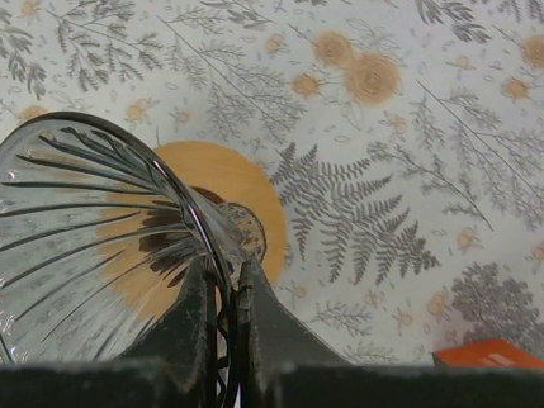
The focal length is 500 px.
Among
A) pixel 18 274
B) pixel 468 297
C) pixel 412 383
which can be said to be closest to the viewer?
pixel 412 383

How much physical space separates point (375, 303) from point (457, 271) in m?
0.071

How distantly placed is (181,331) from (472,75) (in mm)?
406

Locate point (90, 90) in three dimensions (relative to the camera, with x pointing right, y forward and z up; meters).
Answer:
(-0.158, 0.422, 0.099)

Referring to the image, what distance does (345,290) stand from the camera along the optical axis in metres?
0.410

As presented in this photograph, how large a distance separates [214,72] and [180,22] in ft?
0.181

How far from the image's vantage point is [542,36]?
17.01 inches

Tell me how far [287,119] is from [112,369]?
1.306 ft

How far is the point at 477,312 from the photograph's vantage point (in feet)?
1.346

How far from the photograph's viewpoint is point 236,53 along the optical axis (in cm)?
42.7

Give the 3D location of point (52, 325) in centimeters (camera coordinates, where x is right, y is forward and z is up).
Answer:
(-7.9, 17.3, -4.4)

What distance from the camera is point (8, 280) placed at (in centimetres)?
16.8

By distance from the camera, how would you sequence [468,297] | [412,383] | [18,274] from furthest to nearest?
[468,297] → [18,274] → [412,383]

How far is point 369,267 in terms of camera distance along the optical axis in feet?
1.352

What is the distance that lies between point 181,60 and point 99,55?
73mm

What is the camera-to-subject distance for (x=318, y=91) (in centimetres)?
42.5

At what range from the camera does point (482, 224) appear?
0.417 metres

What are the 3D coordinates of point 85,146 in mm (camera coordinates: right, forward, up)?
(-55, 144, 17)

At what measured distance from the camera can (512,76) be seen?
1.406 ft

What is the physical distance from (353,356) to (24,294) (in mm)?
295

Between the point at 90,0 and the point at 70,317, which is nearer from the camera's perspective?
the point at 70,317

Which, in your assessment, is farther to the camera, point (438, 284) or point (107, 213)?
point (438, 284)
